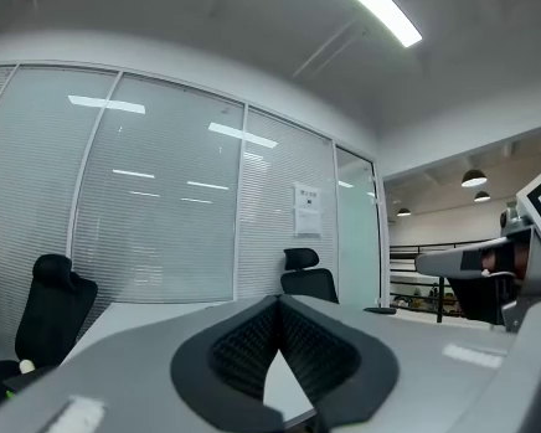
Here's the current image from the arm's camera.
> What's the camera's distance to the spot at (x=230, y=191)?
137.7 cm.
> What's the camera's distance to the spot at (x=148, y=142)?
110.8 cm.
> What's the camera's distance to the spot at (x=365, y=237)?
223.5 cm.
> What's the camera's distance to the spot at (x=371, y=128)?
276.4 cm.
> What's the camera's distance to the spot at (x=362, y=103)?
276.2 cm.
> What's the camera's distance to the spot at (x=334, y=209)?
193.9 cm.
